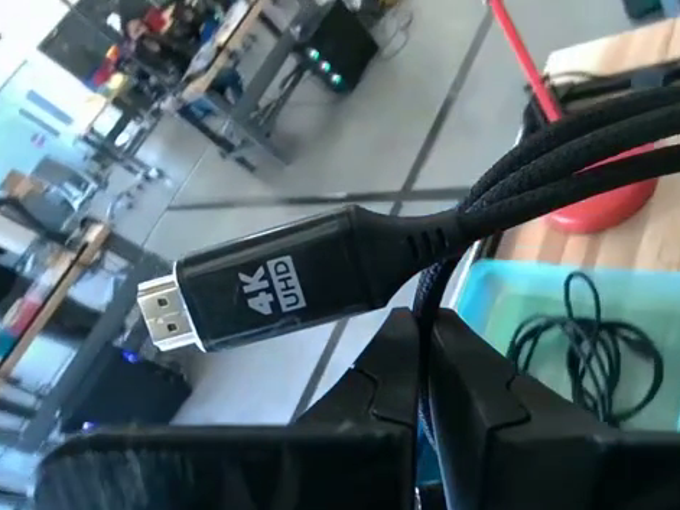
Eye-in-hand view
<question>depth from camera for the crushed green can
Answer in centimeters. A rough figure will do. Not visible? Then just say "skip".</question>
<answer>skip</answer>
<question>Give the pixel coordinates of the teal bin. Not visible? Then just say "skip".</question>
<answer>(666, 307)</answer>
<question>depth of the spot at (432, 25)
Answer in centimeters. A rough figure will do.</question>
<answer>341 cm.</answer>
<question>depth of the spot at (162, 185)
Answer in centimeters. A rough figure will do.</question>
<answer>505 cm.</answer>
